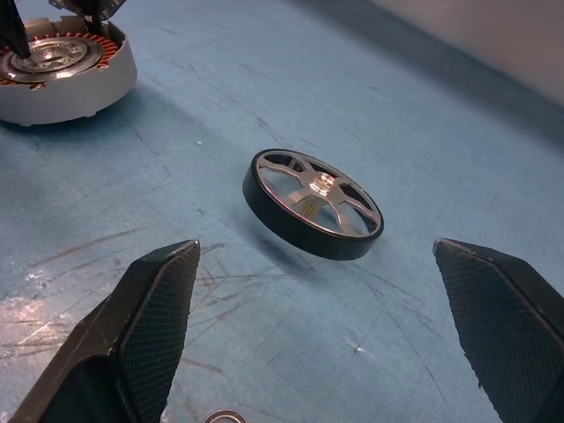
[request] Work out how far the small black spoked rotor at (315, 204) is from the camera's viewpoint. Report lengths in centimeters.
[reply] approximately 18.5 centimetres
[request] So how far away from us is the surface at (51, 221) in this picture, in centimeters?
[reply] approximately 17.3 centimetres
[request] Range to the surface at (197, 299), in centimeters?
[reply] approximately 16.7 centimetres
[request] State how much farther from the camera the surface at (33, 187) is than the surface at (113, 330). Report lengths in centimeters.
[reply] approximately 12.1 centimetres
